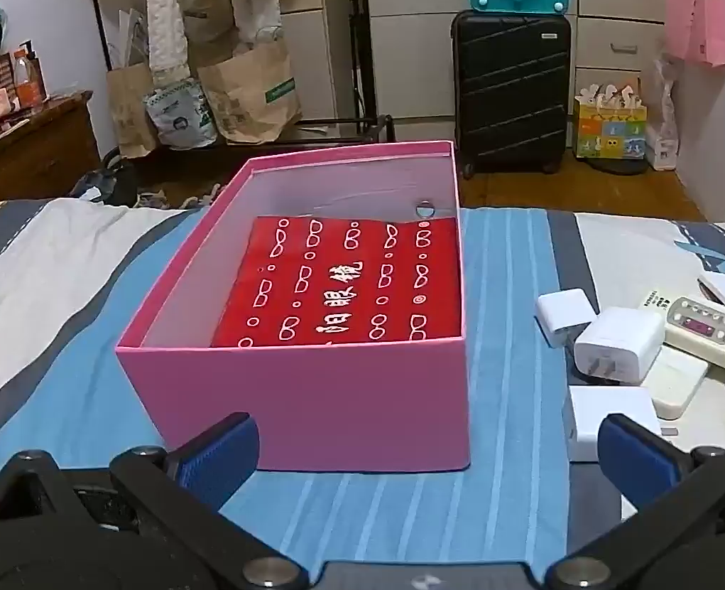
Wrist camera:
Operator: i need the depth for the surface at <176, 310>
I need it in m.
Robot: It's roughly 0.338 meters from the lens.
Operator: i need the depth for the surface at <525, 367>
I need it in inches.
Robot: It's 15.0 inches away.
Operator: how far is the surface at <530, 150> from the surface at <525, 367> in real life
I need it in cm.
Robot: Approximately 137.1 centimeters.
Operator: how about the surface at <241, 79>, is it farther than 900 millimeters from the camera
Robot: Yes
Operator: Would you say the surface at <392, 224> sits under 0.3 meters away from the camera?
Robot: No
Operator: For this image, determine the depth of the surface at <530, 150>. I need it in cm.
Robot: Estimated at 158.6 centimeters.
